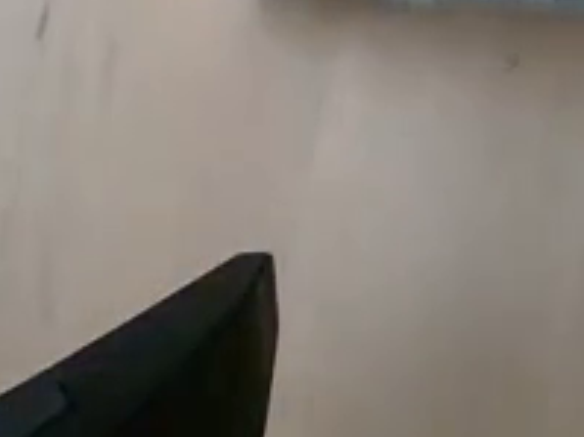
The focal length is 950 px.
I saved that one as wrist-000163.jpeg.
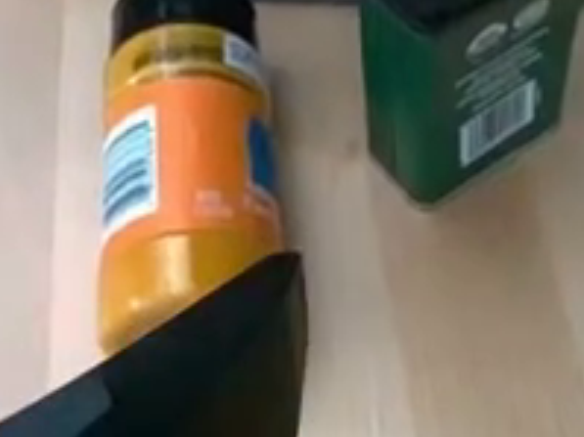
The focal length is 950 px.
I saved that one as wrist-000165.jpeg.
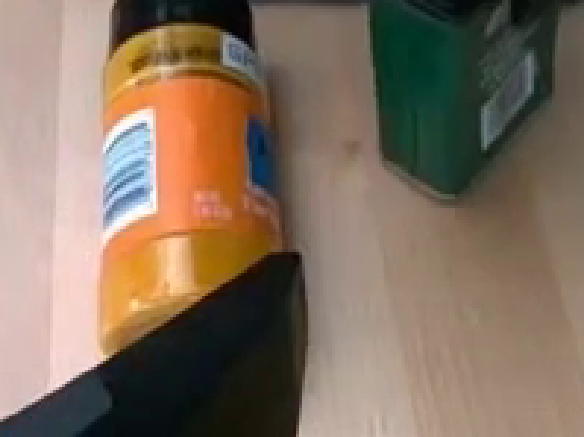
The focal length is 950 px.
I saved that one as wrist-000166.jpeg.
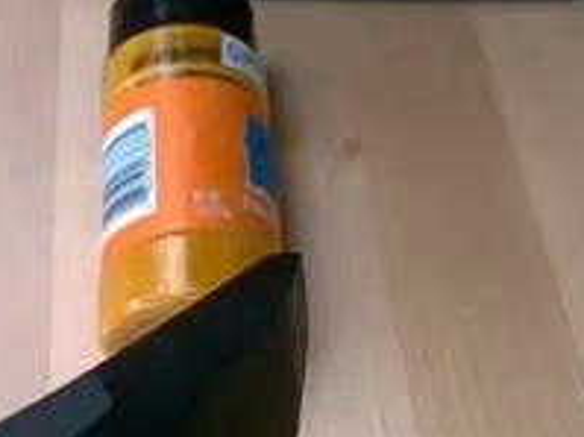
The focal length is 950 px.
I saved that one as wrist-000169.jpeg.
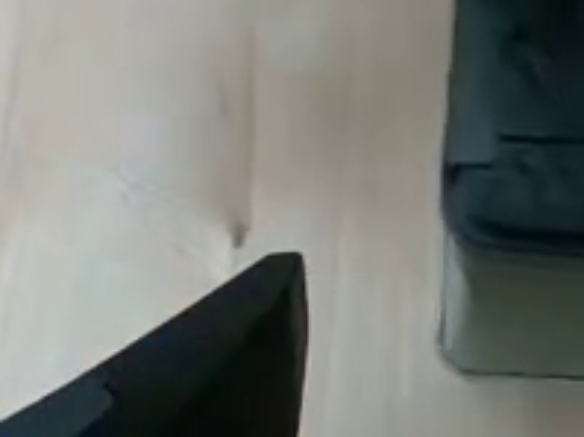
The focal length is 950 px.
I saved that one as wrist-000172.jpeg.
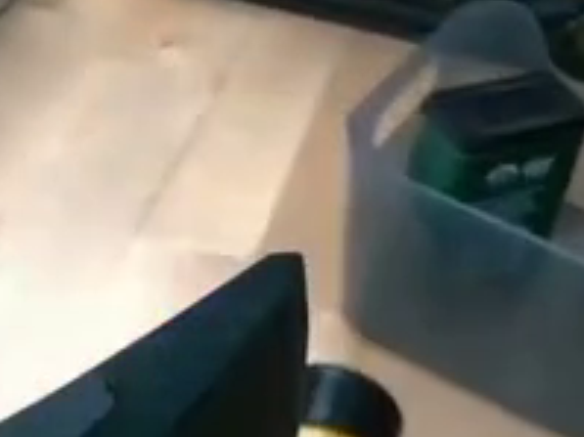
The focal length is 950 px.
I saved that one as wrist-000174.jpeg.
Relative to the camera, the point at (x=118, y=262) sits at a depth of 378 mm.
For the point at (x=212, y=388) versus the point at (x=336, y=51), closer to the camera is the point at (x=212, y=388).
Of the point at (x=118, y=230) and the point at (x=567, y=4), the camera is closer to the point at (x=118, y=230).
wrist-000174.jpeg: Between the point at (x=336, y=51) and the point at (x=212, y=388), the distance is 447 mm.
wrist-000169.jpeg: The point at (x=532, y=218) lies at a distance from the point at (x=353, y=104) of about 72 mm.
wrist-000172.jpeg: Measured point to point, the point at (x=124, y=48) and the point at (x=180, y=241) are 43 mm apart.
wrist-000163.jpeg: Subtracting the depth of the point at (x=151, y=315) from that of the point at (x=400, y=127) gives 98 mm.
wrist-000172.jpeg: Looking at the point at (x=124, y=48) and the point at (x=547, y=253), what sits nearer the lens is the point at (x=547, y=253).
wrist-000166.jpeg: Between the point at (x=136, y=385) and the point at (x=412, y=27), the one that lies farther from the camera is the point at (x=412, y=27).
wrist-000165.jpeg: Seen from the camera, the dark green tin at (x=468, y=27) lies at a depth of 236 mm.
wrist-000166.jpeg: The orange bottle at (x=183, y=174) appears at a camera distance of 246 mm.
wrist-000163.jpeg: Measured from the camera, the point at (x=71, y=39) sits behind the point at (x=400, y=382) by 29 mm.
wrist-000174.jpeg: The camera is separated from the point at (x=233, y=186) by 419 mm.
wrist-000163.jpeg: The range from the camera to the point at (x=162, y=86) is 206 mm.
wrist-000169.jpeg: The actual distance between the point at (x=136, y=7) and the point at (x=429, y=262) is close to 114 mm.
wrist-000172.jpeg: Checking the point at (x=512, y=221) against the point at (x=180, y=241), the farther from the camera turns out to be the point at (x=180, y=241).
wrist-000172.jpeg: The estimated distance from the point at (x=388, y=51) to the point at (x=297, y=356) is 100 mm.
